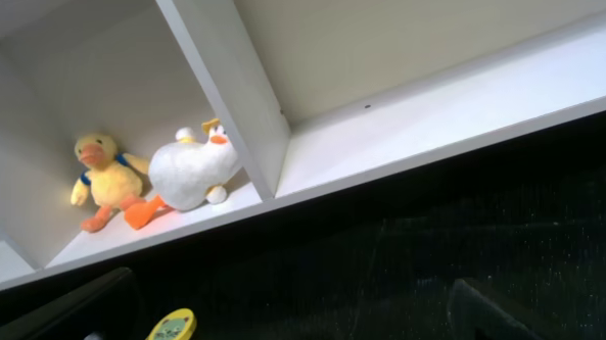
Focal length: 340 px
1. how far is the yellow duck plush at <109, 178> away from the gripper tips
approximately 44.1 cm
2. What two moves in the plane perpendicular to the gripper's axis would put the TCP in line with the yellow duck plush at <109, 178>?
left: 26.4 cm; down: 14.7 cm
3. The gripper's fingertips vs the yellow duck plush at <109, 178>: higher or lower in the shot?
lower
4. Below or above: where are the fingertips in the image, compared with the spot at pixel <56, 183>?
below
